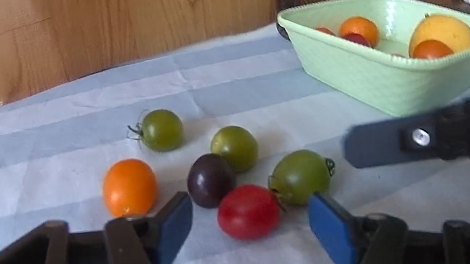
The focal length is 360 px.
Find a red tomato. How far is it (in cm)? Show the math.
Position in the image: (247, 212)
Edges: (217, 212), (279, 212)
Size in the image = 279 − 217 = 62 px
True size ≈ 2.9 cm
Depth = focal length × true size ÷ size in the image = 360 × 2.9 ÷ 62 = 16.8 cm
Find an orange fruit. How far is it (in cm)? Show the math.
Position in the image: (361, 26)
Edges: (342, 23), (379, 36)
Size in the image = √((379 − 342)² + (36 − 23)²) = 39 px
True size ≈ 3.9 cm
Depth = focal length × true size ÷ size in the image = 360 × 3.9 ÷ 39 = 36.0 cm
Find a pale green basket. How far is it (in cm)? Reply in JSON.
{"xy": [402, 87], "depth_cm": 23.5}
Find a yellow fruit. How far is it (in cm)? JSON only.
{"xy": [447, 30], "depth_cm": 25.8}
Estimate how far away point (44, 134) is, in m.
0.27
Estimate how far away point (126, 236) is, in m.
0.09
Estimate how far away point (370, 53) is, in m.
0.23
